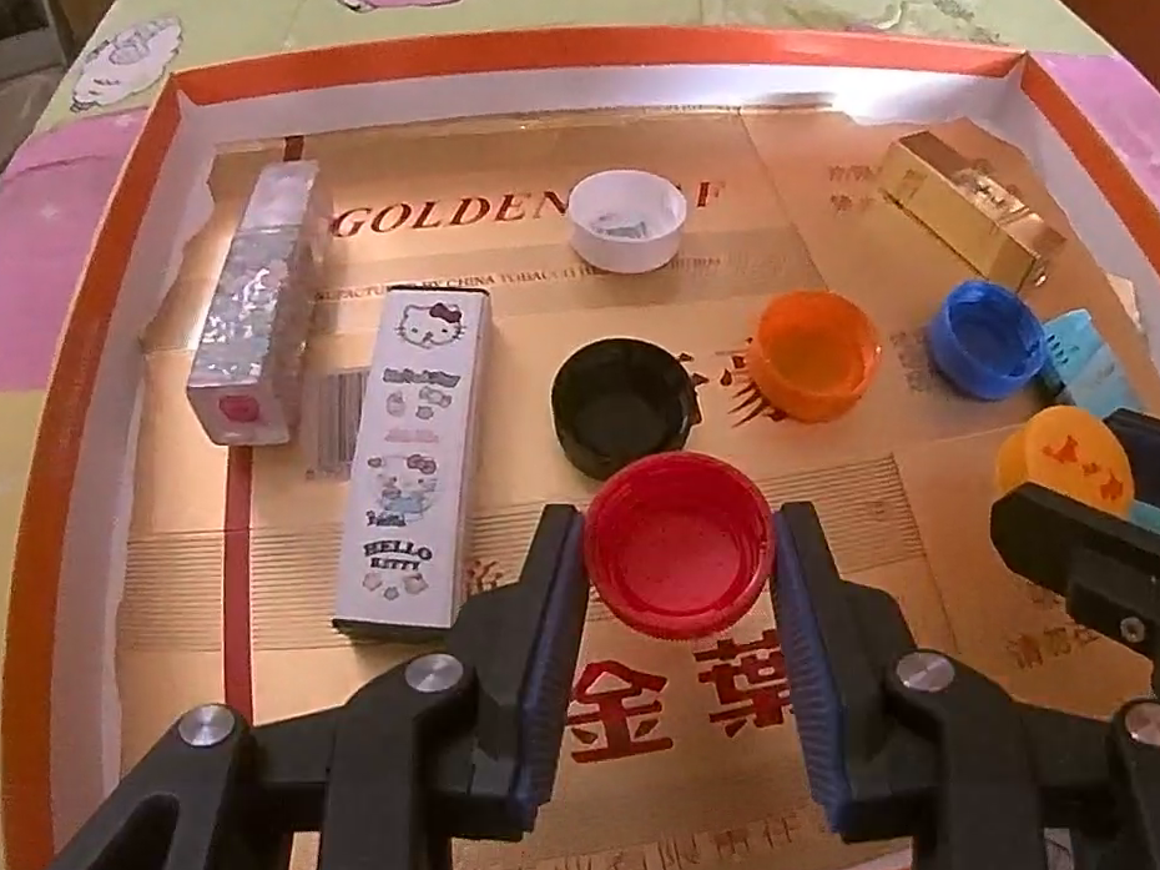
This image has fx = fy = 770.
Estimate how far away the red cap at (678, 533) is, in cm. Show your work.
Physical span ≈ 3.0 cm
Edges: (678, 451), (678, 640)
Apparent span = 640 − 451 = 189 px
Distance = focal length × physical span / apparent span = 770 × 3.0 / 189 = 12.2 cm
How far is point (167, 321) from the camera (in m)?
0.167
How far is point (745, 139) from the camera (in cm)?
24.2
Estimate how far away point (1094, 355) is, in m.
0.185
